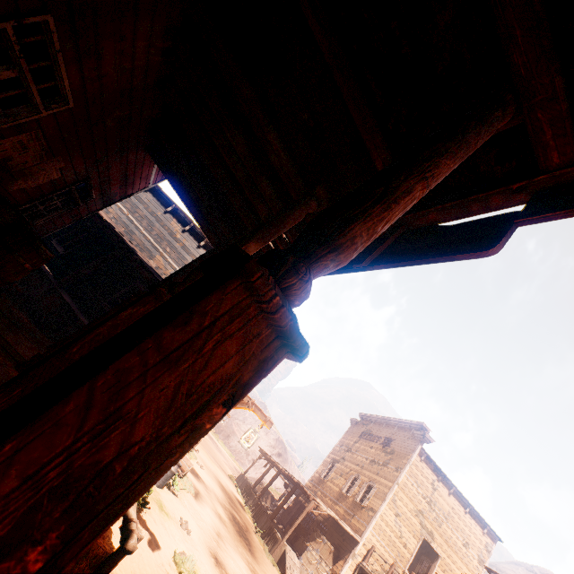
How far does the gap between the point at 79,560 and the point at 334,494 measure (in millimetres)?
23892

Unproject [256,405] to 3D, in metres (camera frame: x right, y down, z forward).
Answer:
(-0.64, 2.45, 5.92)

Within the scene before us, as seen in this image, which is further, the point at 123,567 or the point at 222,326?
the point at 123,567

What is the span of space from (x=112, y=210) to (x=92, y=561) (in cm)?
1439

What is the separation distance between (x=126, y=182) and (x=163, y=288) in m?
6.48

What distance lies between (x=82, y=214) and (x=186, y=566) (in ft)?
28.6

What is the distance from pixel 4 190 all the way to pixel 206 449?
27.6m

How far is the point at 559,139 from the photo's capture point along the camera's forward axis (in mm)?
1676

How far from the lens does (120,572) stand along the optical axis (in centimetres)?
429

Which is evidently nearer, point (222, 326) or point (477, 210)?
point (222, 326)

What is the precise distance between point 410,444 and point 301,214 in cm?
2332

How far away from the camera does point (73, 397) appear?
555 millimetres

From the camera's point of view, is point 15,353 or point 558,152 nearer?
point 558,152

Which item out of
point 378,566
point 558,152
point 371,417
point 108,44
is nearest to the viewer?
point 558,152

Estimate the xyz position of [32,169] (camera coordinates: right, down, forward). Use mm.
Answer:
(-4042, -1875, 4562)

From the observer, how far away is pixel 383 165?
2.55 m

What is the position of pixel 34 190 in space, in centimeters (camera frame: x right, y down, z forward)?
(-460, -176, 523)

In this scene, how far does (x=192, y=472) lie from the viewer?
14.0m

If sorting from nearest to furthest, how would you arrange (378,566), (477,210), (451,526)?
(477,210), (378,566), (451,526)

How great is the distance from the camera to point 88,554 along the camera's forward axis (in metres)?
3.36

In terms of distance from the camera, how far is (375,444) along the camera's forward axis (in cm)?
2392

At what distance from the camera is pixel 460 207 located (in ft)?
7.38

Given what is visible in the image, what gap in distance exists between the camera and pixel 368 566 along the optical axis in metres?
16.9
